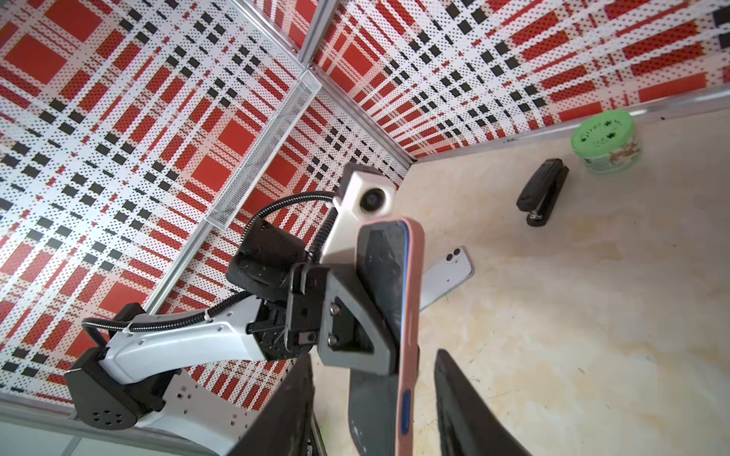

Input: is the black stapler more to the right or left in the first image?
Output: right
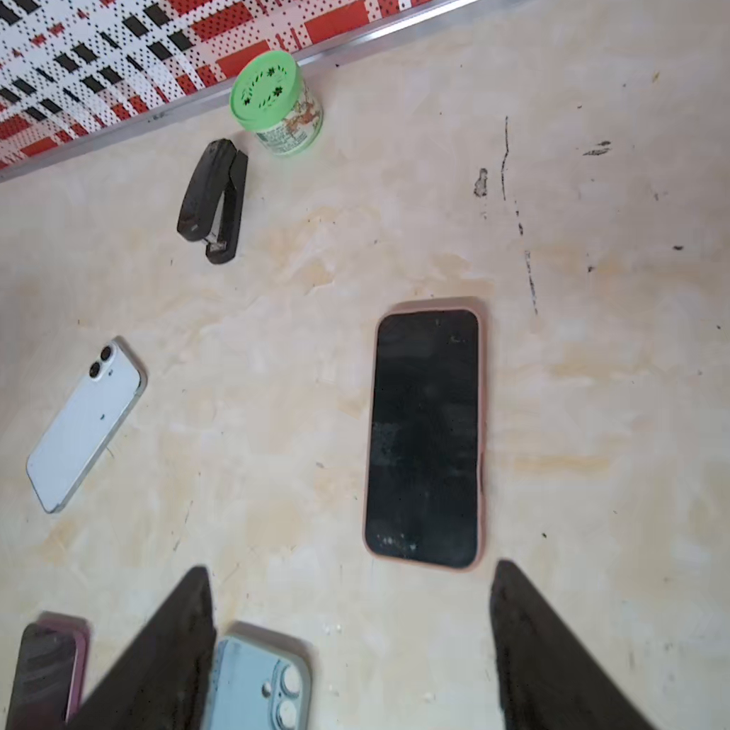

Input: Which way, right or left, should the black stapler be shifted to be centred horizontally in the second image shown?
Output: right
